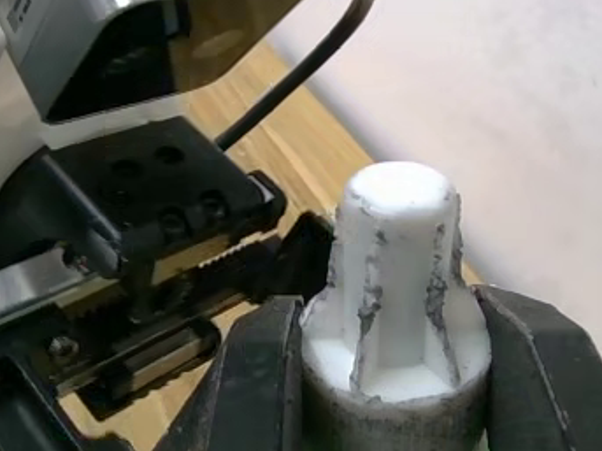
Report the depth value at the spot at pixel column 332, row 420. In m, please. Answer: Approximately 0.084 m
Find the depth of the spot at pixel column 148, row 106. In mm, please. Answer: Approximately 143 mm
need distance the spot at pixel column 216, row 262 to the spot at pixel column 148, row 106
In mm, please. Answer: Approximately 39 mm
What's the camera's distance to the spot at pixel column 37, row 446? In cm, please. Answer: Approximately 11.4 cm
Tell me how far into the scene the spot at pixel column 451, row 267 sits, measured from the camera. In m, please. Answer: Approximately 0.084 m
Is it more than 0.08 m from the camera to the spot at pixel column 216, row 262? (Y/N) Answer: Y
